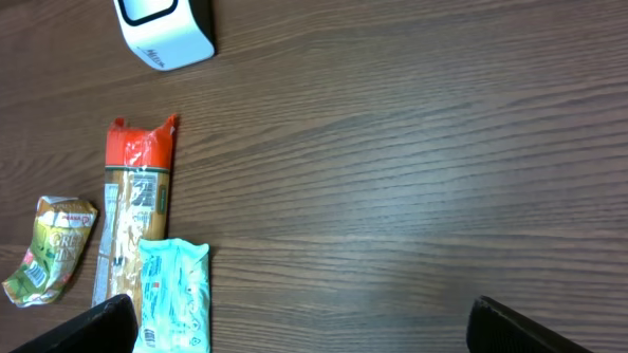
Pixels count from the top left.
<question>how much further forward from the fingertips to the packet at pixel [65, 215]
(in cm) Just the number.</question>
<answer>27.9</answer>
<question>which way to nudge the arm for the packet at pixel [65, 215], left or right</question>
<answer>left</answer>
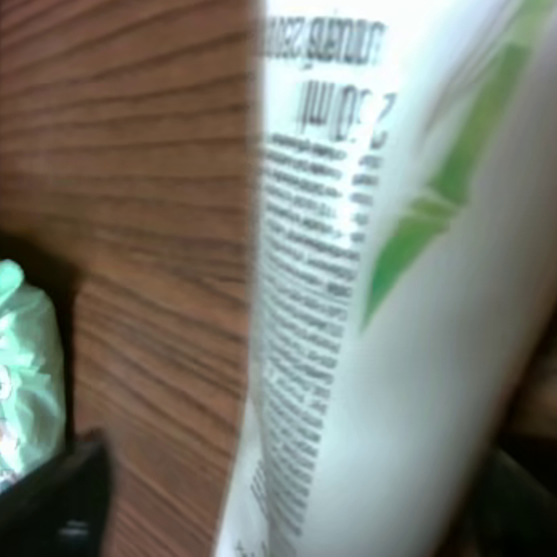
<question>which way to nudge the arm for the white tube, left or right</question>
<answer>right</answer>
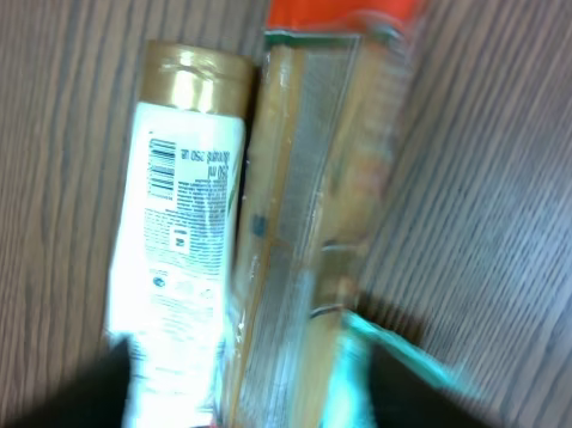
<question>which way to nudge the arm for the barcode at pixel [162, 147], left or right</question>
<answer>left</answer>
